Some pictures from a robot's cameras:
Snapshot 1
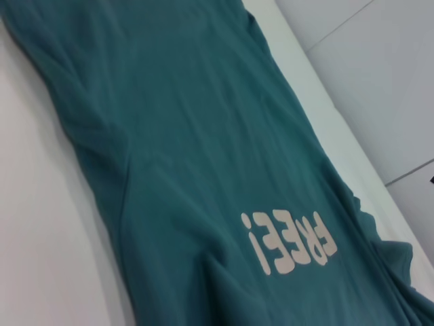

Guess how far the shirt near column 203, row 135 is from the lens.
Approx. 34.9 centimetres.
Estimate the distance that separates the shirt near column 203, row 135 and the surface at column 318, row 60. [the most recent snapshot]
Approx. 76.7 centimetres.
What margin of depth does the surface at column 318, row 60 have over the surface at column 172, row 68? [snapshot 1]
Approx. 65.0 centimetres.
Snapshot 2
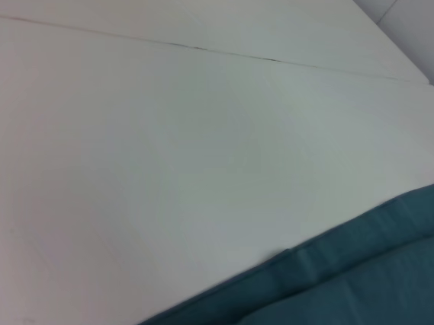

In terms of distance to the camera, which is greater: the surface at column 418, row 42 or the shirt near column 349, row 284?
The surface at column 418, row 42.
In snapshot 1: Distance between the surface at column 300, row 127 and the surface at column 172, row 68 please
Approx. 24.5 centimetres.
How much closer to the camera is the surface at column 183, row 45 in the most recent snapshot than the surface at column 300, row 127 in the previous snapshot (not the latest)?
11.0 centimetres.
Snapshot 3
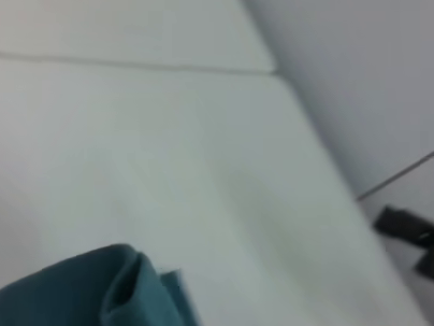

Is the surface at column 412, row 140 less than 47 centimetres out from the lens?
No.
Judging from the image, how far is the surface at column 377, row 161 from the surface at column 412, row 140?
Approx. 5.0 centimetres.
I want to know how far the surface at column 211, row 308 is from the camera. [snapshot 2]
Approx. 25.7 centimetres.
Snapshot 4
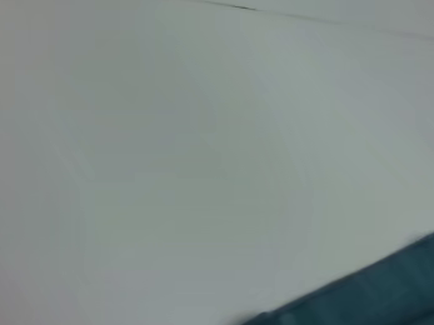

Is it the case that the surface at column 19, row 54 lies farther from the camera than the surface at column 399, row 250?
No.
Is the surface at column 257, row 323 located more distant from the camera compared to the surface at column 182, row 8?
No.
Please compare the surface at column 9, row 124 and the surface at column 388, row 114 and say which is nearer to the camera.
The surface at column 9, row 124.
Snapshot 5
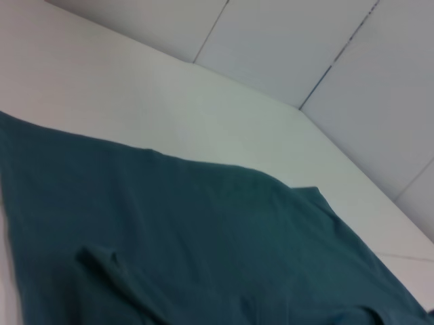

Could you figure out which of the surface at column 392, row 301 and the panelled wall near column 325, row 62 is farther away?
The panelled wall near column 325, row 62.
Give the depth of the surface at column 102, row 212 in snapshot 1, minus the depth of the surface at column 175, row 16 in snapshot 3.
-56.0 centimetres.
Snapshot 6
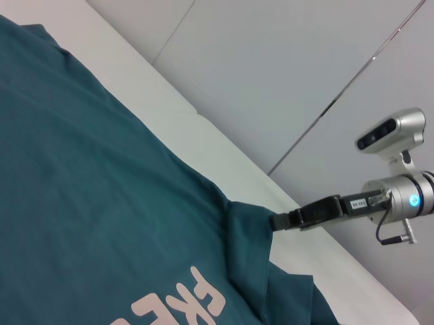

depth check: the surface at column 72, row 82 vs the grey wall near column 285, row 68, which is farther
The grey wall near column 285, row 68.
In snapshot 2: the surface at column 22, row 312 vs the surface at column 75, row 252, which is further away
The surface at column 75, row 252.
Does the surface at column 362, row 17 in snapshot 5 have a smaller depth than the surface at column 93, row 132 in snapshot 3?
No.
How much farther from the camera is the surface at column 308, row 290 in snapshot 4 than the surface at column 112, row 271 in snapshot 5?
5.4 centimetres.
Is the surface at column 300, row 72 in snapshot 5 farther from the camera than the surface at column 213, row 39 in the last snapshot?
Yes.
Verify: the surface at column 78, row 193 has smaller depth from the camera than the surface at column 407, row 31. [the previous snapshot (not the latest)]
Yes.
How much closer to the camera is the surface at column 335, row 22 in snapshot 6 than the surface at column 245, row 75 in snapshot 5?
21.1 centimetres.
